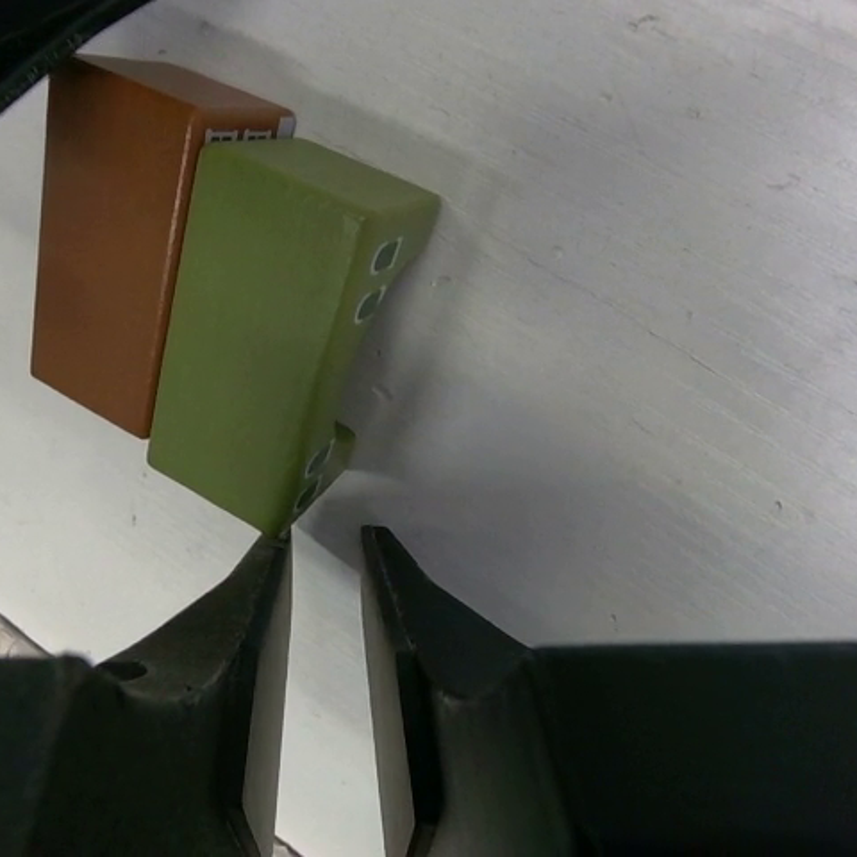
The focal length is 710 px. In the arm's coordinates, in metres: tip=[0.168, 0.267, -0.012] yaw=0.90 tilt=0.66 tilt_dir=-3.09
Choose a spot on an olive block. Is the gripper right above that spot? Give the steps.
Olive block: at (274, 340)
Spot straight below the gripper: (344, 514)
Gap right in the picture ≈ 0.003 m
Gap up in the picture ≈ 0.047 m
Picture right, in the arm's axes = (cos(yaw), sin(yaw)) = (cos(0.90), sin(0.90)) = (0.622, 0.783)
Picture up, in the arm's axes = (-sin(yaw), cos(yaw)) = (-0.783, 0.622)
Move = gap right * picture right + gap up * picture up = 0.003 * (0.622, 0.783) + 0.047 * (-0.783, 0.622) = (-0.035, 0.032) m
Target = tip + move = (0.168, 0.267) + (-0.035, 0.032) = (0.133, 0.299) m
Length of the move = sqrt((-0.035)^2 + 0.032^2) = 0.047 m
Lined up (within 0.02 m)? 0.047 >= 0.02, so no
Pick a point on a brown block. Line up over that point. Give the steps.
Brown block: at (122, 232)
Spot straight below the gripper: (344, 514)
Gap right in the picture ≈ -0.026 m
Gap up in the picture ≈ 0.061 m
Picture right, in the arm's axes = (cos(yaw), sin(yaw)) = (cos(0.90), sin(0.90)) = (0.622, 0.783)
Picture up, in the arm's axes = (-sin(yaw), cos(yaw)) = (-0.783, 0.622)
Move = gap right * picture right + gap up * picture up = -0.026 * (0.622, 0.783) + 0.061 * (-0.783, 0.622) = (-0.064, 0.018) m
Target = tip + move = (0.168, 0.267) + (-0.064, 0.018) = (0.104, 0.285) m
Length of the move = sqrt((-0.064)^2 + 0.018^2) = 0.066 m
Lined up before the move (within 0.02 m)? 0.066 >= 0.02, so no
